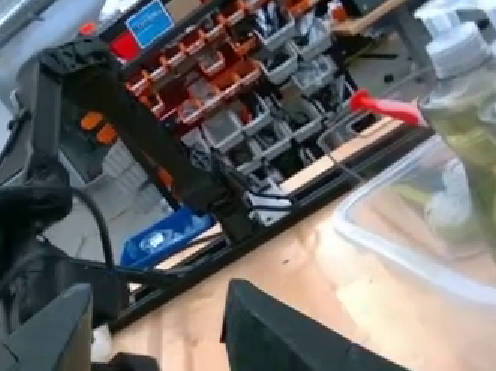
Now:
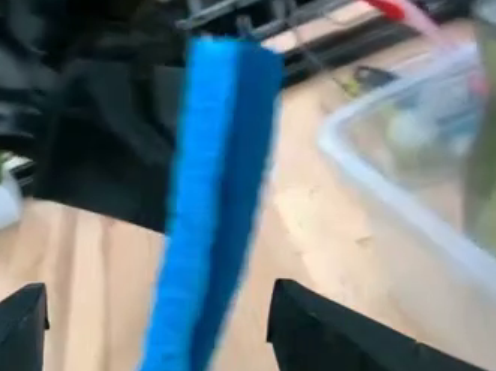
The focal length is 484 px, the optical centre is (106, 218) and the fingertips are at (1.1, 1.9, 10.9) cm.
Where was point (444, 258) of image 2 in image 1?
[443, 293]
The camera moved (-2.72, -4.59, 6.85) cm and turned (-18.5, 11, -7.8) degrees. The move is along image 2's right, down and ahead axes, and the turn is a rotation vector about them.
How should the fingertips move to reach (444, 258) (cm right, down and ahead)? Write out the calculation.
Same point in image 1: (443, 293)
Lens distortion: small
Without the rotation = (443, 293) rotated by (18.5, -11, 7.8) degrees = (316, 170)
Parallax in x = 316 - 444 = -128 px
Pixels from centre = 316 - 106 = 210 px
Depth = (focal length * move right - pixels from centre * move ahead) / parallax = (484 * (-2.72) - 210 * 6.85) / (-128) = (-1316.48 - 1438.5) / (-128) = -2754.98 / (-128) = 21.5 cm
Right of the camera: about 15.2 cm
Down from the camera: about 1.8 cm
From the fingertips = (right, down, depth) - fingertips = (15.2, 1.8, 21.5) - (1.1, 1.9, 10.9) = (14.1, -0.1, 10.6) cm
Would the fingertips close on that exact spot? no
